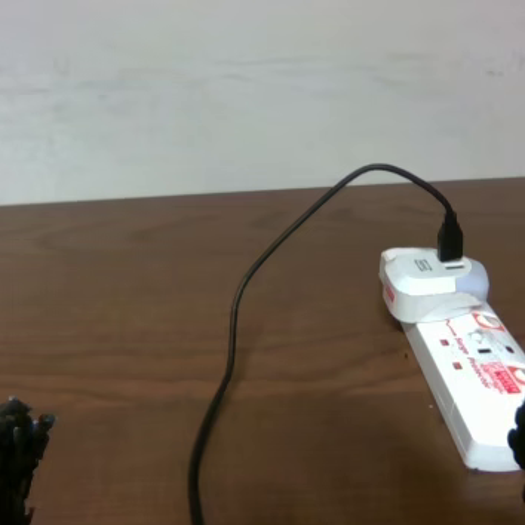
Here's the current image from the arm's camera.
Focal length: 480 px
how much left or right till im lined up with the strip located at (482, 378)
Report lengths in cm. Answer in a sentence. -> I need to move sideways to line up with the strip located at (482, 378), and the move is 13.1 cm right.
Distance from the jaw tips to the strip located at (482, 378) along the approach axis in cm? Answer in a sentence. -> Ignoring sideways offset, the strip located at (482, 378) is ahead of the fingertips along the tool axis by 16.2 cm.
